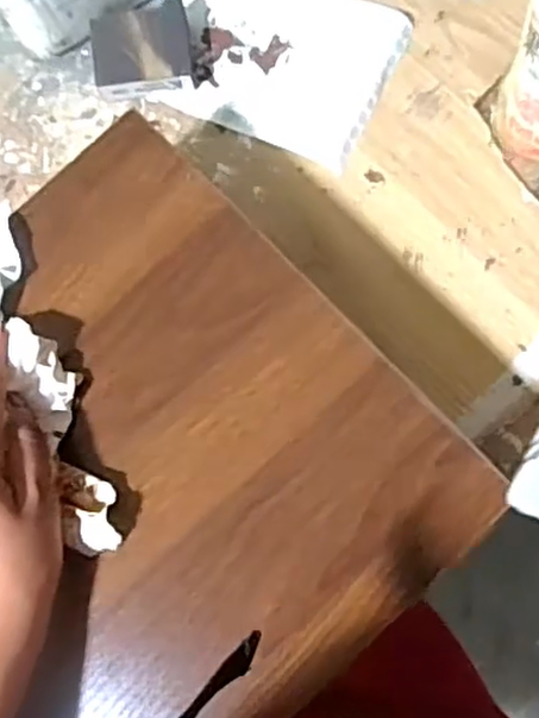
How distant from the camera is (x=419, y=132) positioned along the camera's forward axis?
1.833ft

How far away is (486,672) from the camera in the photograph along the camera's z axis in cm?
131.0

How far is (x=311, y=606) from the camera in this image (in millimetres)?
410

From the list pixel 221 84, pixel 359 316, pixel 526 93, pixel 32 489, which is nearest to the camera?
pixel 32 489

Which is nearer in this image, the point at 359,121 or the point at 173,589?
the point at 173,589

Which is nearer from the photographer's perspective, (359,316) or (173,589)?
(173,589)

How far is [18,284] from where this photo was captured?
1.544 feet

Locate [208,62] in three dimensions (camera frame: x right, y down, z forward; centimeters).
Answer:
(-4.4, -21.9, 59.2)

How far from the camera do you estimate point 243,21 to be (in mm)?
594

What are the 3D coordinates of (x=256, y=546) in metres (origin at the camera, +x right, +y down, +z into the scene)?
(-0.006, 0.101, 0.423)

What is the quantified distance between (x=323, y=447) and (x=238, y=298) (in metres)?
0.100

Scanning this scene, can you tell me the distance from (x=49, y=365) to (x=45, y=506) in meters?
0.080

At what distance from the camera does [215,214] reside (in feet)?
1.531

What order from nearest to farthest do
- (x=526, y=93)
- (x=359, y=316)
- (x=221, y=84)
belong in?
1. (x=526, y=93)
2. (x=359, y=316)
3. (x=221, y=84)

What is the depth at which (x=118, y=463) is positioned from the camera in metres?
0.439

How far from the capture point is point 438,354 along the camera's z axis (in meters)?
0.522

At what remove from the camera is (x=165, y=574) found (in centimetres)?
42.4

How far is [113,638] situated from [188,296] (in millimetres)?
193

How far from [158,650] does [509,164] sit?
386mm

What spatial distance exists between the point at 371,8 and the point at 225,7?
0.358ft

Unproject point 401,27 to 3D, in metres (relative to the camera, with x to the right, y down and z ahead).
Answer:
(0.096, -0.238, 0.571)

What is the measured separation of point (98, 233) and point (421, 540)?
0.257 metres

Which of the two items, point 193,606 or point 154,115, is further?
point 154,115
